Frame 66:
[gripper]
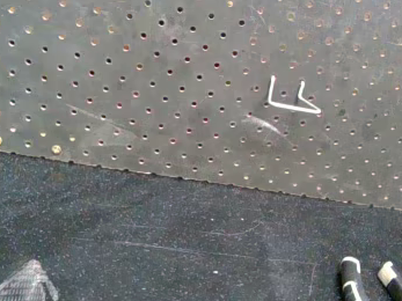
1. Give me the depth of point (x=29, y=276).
3.5 in
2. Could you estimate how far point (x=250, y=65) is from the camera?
12.7 in
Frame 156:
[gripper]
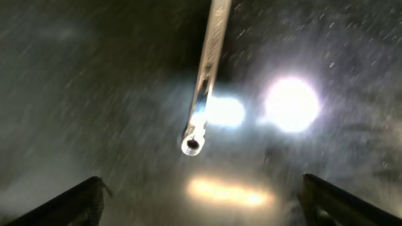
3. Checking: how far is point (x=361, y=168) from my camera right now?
7.0 in
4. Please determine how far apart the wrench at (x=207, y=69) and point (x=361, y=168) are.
6.3 in
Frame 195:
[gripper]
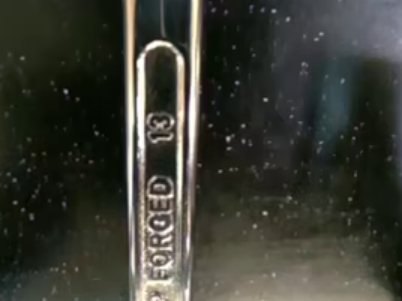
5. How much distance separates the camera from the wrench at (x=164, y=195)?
3.6 in
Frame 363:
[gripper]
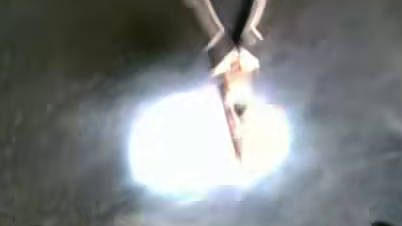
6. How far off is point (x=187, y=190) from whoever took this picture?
9.2 in
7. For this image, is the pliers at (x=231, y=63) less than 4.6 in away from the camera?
nope
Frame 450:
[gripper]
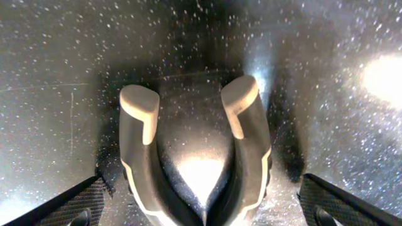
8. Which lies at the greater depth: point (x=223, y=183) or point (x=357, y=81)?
point (x=223, y=183)
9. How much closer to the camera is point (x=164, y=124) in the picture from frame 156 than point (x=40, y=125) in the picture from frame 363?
1.1 in
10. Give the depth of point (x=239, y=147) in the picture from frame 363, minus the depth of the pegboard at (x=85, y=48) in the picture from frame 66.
-3.2 in
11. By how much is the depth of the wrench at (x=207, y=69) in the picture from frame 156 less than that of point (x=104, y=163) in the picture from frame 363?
2.4 in
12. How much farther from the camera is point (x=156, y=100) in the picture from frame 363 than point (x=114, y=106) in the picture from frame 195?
5.1 in
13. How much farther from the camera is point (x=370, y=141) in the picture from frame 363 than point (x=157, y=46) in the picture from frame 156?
3.9 in
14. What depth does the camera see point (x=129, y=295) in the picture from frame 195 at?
4.0 in
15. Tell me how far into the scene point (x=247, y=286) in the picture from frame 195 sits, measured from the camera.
3.9 in
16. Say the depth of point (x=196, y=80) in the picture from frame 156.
6.3 in
